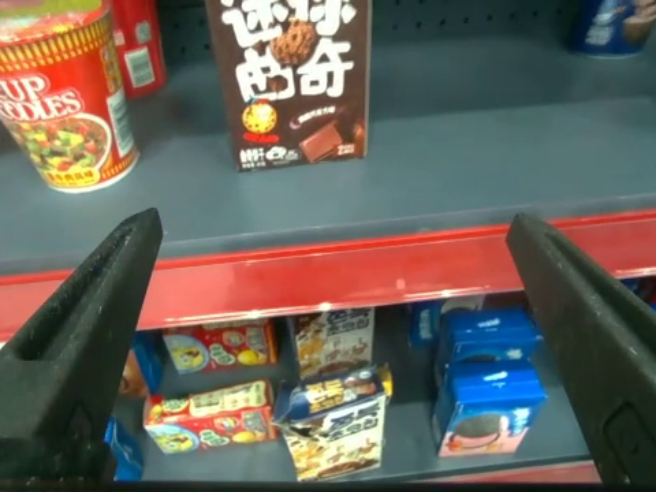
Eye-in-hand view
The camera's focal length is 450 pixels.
The distance from the camera to pixel 625,168 is 29 cm.
The distance from the camera to the brown box located at 289,79 is 25 cm.
The distance from the camera to pixel 576,141 is 31 cm.
The distance from the camera to pixel 17,153 is 31 cm.
The distance from the camera to pixel 485,380 is 46 cm.
The distance from the camera to pixel 636,213 is 26 cm.
Relative to the camera, pixel 453,469 sits at a depth of 51 cm.
